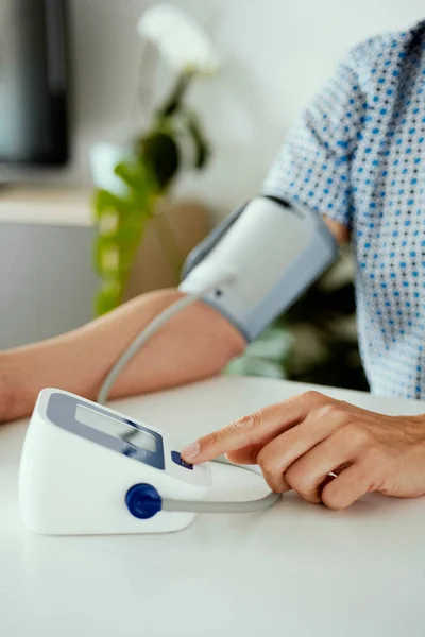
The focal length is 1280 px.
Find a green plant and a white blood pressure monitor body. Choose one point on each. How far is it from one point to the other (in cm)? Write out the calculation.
Green plant: at (145, 194), depth ≈ 232.8 cm
White blood pressure monitor body: at (102, 471), depth ≈ 86.9 cm
Difference in the image plane ≈ 33.3 cm
Depth difference = 232.8 - 86.9 = 145.9 cm
Total distance = sqrt(difference in the image plane^2 + depth difference^2) = sqrt(33.3^2 + 145.9^2) = 149.7 cm
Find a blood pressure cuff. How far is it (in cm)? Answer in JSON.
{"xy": [259, 262], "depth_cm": 124.4}
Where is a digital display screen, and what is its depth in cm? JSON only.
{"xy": [116, 428], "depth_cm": 90.7}
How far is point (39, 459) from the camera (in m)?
0.866
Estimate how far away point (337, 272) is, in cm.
237.1
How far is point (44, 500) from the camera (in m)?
0.870
